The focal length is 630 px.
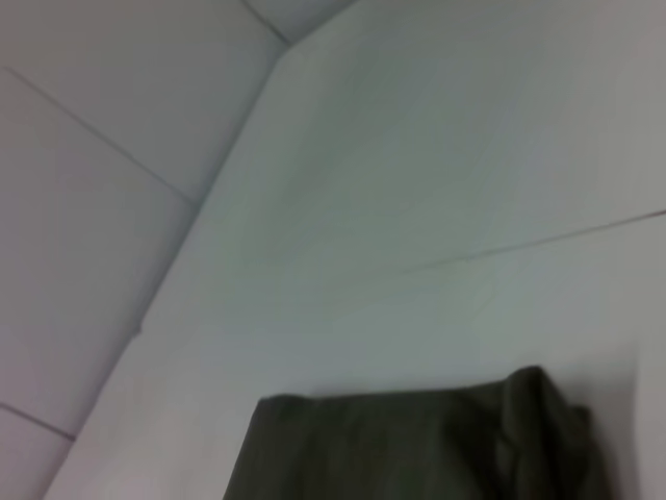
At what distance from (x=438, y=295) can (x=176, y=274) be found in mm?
529

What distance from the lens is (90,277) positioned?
0.88 meters

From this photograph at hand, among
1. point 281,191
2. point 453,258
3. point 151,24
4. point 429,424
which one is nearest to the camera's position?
point 429,424

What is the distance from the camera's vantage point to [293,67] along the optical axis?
109.2 centimetres

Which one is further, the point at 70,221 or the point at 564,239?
the point at 70,221

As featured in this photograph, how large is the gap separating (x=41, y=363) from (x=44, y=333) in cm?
3.7

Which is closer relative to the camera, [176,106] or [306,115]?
[306,115]

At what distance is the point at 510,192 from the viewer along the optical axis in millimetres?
476

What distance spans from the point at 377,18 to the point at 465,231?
0.55 meters

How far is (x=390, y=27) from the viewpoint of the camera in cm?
86.3

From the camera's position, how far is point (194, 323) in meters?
0.75

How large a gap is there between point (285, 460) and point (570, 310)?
23.2 centimetres

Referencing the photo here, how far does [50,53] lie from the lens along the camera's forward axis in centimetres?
89.0

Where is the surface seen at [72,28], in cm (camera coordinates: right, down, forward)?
(-38.5, -32.4, 92.0)

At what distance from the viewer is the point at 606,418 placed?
0.31 meters

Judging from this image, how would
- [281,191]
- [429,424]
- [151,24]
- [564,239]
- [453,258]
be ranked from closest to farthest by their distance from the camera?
[429,424]
[564,239]
[453,258]
[281,191]
[151,24]

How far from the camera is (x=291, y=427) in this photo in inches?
19.15

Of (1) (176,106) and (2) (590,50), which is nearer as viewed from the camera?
(2) (590,50)

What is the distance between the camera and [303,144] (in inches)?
33.20

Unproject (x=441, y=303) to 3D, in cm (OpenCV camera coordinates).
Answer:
(7.5, 3.7, 45.6)

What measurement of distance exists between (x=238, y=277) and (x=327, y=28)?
0.54 metres

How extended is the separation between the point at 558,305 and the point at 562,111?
0.599ft

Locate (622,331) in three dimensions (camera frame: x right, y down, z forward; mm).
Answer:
(151, 42, 339)
